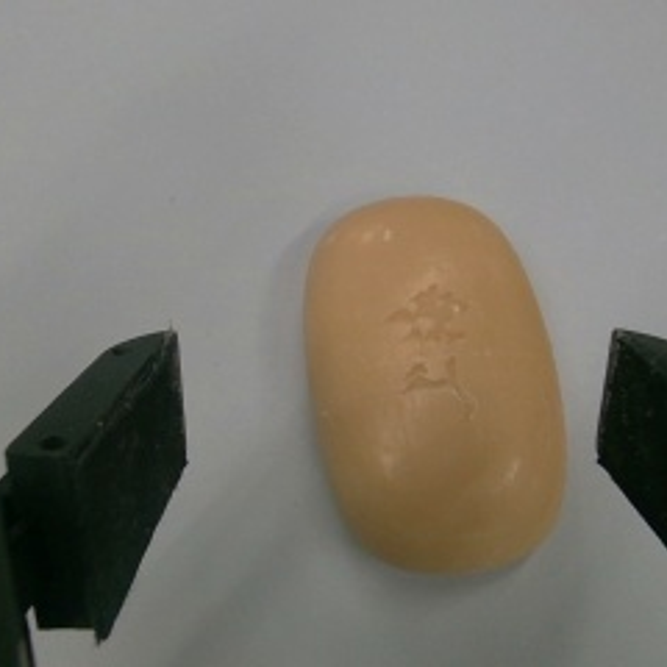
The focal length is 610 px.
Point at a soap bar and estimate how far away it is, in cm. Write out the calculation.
Pixel: (434, 376)
Edges: (404, 199), (463, 573)
Apparent size = sqrt((463 - 404)**2 + (573 - 199)**2) = 379 px
True size ~ 8.8 cm
Depth = focal length * true size / apparent size = 610 * 8.8 / 379 = 14.2 cm
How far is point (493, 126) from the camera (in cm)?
18.3
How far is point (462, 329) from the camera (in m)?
0.135
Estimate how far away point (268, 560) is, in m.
0.141
